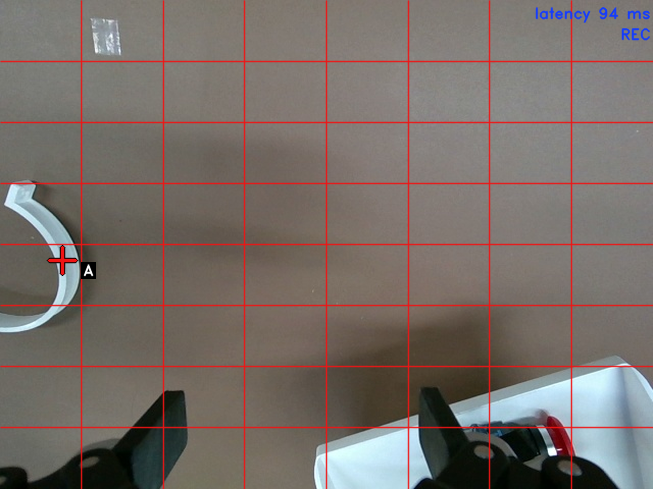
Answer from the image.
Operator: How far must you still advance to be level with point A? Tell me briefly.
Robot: Looks like 243 mm.
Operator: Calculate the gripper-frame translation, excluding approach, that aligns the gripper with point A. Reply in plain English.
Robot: 266 mm to the left and 29 mm up, then it's aligned.
